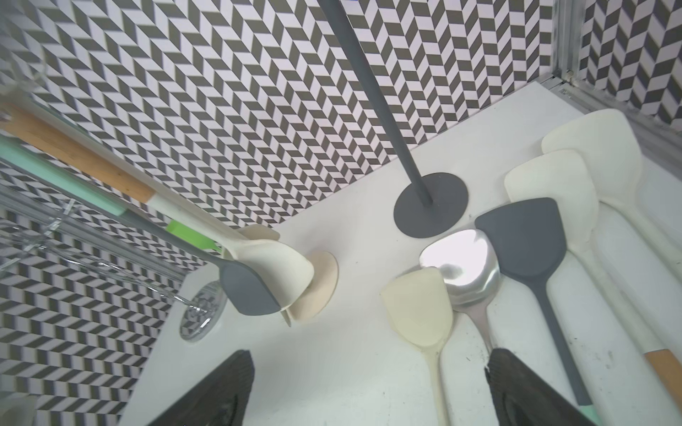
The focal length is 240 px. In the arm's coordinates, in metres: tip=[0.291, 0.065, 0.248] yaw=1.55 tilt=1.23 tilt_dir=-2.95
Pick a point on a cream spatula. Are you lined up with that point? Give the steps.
Cream spatula: at (275, 267)
Spot straight below the gripper: (466, 408)
Error right in the picture ≈ -0.229 m
Error up in the picture ≈ 0.173 m
Picture right, in the arm's axes = (cos(yaw), sin(yaw)) = (cos(1.55), sin(1.55)) = (0.021, 1.000)
Picture up, in the arm's axes = (-sin(yaw), cos(yaw)) = (-1.000, 0.021)
Move = error right × picture right + error up × picture up = -0.229 × (0.021, 1.000) + 0.173 × (-1.000, 0.021) = (-0.178, -0.225) m
Goal = tip + move = (0.291, 0.065) + (-0.178, -0.225) = (0.113, -0.160) m
Length of the move = √((-0.178)² + (-0.225)²) = 0.287 m
Lined up (within 0.02 m)? 0.287 ≥ 0.02, so no
